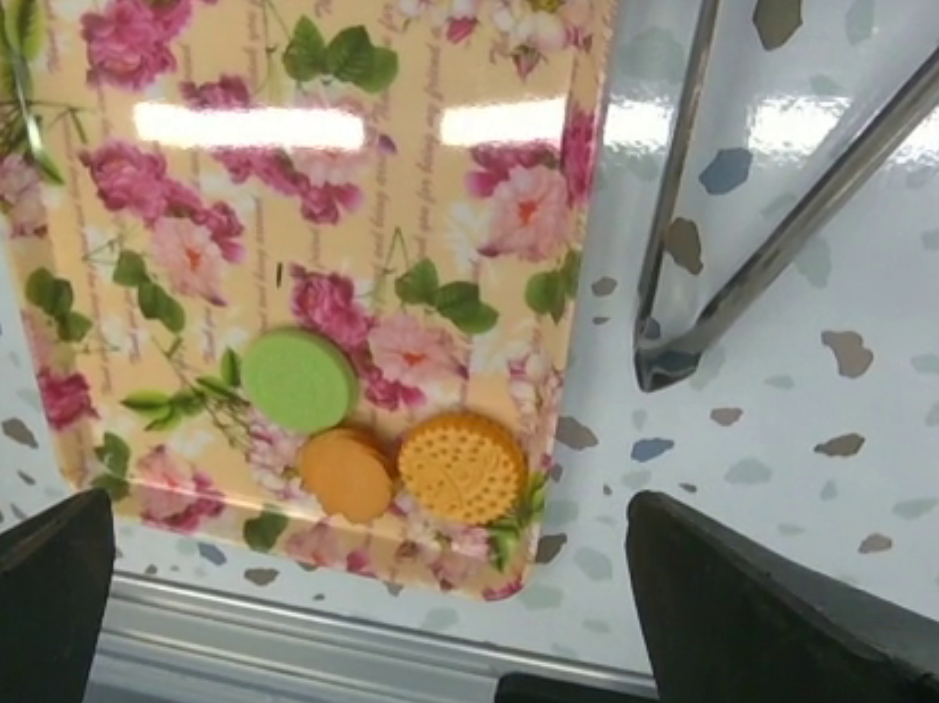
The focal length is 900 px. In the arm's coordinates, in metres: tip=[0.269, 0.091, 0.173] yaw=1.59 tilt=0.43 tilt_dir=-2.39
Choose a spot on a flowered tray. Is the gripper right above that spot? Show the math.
Flowered tray: pixel (284, 82)
Going straight down, the gripper lands at: (526, 198)
Gap right in the image: about -0.079 m
Gap up in the image: about 0.031 m
Image right, in the arm's axes = (cos(yaw), sin(yaw)) = (cos(1.59), sin(1.59)) = (-0.019, 1.000)
Image up, in the arm's axes = (-sin(yaw), cos(yaw)) = (-1.000, -0.019)
Move = gap right * image right + gap up * image up = -0.079 * (-0.019, 1.000) + 0.031 * (-1.000, -0.019) = (-0.029, -0.080) m
New position = tip + move = (0.269, 0.091) + (-0.029, -0.080) = (0.240, 0.011) m
Distance to move = sqrt((-0.029)^2 + (-0.080)^2) = 0.085 m
Lined up (within 0.02 m)? 0.085 >= 0.02, so no
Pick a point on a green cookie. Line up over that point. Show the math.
Green cookie: pixel (300, 384)
Going straight down, the gripper lands at: (526, 198)
Gap right in the image: about -0.078 m
Gap up in the image: about -0.079 m
Image right, in the arm's axes = (cos(yaw), sin(yaw)) = (cos(1.59), sin(1.59)) = (-0.019, 1.000)
Image up, in the arm's axes = (-sin(yaw), cos(yaw)) = (-1.000, -0.019)
Move = gap right * image right + gap up * image up = -0.078 * (-0.019, 1.000) + (-0.079) * (-1.000, -0.019) = (0.080, -0.076) m
New position = tip + move = (0.269, 0.091) + (0.080, -0.076) = (0.349, 0.015) m
Distance to move = sqrt(0.080^2 + (-0.076)^2) = 0.110 m
Lined up before moving (within 0.02 m)? 0.110 >= 0.02, so no
